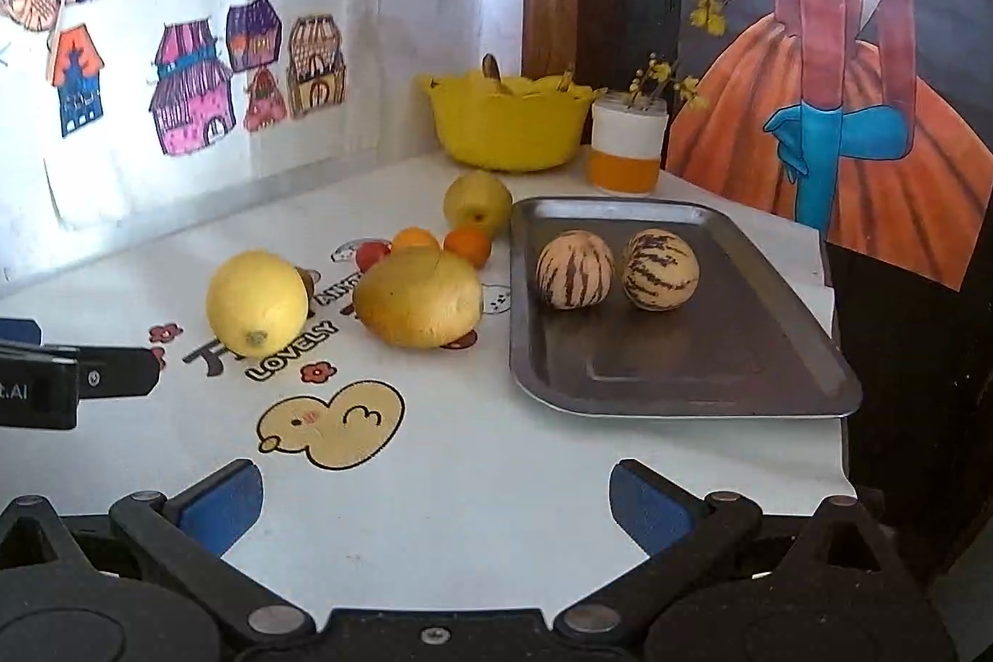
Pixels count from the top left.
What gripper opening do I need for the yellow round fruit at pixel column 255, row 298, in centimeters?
5.4 centimeters.
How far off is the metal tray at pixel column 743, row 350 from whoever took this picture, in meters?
0.283 meters.
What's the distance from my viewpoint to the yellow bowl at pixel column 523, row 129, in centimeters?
52.3 centimeters.
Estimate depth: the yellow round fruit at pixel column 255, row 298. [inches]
10.0 inches.
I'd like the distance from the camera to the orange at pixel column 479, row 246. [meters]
0.365 meters.
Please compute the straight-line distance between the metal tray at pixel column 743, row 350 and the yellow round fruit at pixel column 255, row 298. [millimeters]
274 millimeters.
